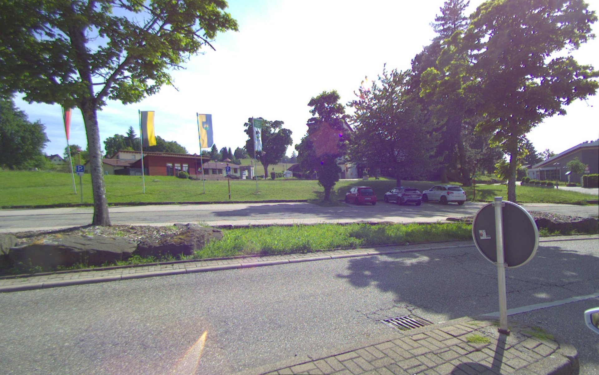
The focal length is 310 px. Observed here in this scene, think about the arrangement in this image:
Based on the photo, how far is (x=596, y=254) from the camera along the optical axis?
24.1ft

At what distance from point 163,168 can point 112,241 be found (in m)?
67.5

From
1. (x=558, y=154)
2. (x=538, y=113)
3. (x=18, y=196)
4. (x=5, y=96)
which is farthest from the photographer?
(x=558, y=154)

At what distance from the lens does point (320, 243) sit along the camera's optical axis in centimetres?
750

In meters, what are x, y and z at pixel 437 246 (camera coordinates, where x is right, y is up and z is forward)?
(3.57, -1.43, 8.06)

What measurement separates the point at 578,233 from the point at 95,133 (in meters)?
14.9

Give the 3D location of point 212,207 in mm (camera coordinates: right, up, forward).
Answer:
(-5895, -1151, 20247)

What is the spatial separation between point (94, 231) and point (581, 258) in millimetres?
10723

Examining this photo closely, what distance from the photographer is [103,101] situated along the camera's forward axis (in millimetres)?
7415

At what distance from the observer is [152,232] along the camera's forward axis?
6.66 m

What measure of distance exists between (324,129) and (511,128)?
15.9 meters

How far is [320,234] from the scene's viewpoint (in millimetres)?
8178

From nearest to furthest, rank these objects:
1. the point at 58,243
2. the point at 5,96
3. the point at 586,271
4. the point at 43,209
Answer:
the point at 58,243, the point at 586,271, the point at 5,96, the point at 43,209

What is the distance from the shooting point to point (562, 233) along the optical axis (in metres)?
10.4

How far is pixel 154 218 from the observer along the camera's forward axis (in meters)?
14.7

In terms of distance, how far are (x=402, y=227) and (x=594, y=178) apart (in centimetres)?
5622

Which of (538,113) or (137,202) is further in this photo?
(137,202)

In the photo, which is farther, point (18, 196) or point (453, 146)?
point (453, 146)

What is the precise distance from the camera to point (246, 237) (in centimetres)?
760

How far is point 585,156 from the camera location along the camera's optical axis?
65.2 metres

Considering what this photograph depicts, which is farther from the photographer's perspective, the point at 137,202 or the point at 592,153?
the point at 592,153

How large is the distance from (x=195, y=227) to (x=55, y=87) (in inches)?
145

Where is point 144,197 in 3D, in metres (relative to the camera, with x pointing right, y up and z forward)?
(-12.93, -0.60, 25.30)
